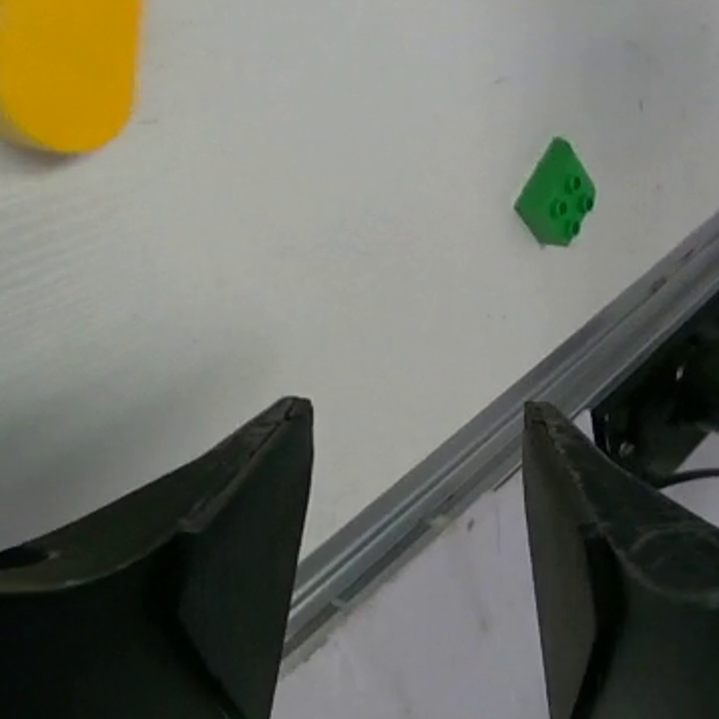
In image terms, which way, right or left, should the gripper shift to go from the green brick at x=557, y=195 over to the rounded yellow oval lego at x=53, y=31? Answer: left
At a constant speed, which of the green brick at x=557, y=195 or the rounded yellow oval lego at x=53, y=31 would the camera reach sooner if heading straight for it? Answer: the rounded yellow oval lego
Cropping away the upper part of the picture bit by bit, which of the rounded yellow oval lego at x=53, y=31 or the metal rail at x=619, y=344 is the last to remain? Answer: the metal rail
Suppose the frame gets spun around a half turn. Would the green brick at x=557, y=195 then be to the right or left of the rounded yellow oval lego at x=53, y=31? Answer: left
